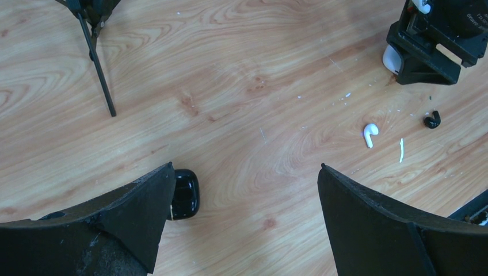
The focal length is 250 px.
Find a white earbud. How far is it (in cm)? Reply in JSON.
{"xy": [372, 130], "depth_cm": 32.5}
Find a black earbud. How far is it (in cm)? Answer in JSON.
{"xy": [431, 122], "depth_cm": 34.3}
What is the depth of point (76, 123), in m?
0.27
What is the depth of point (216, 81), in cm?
30.6
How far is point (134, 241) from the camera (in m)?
0.10
